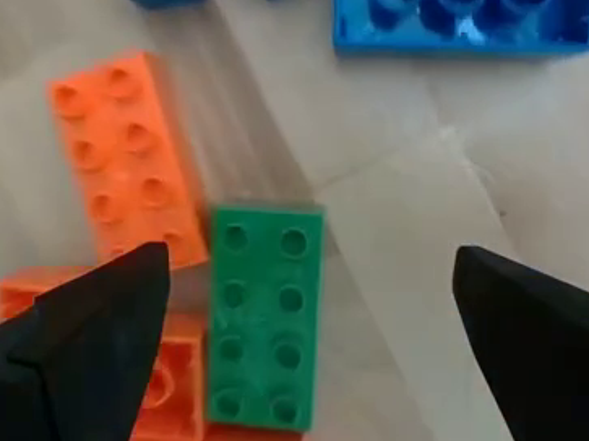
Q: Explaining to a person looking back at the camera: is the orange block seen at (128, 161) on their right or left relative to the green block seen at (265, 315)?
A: right
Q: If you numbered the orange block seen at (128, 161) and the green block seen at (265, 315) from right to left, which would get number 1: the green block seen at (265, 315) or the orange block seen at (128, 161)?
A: the green block
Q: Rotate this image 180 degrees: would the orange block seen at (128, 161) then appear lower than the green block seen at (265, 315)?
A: yes
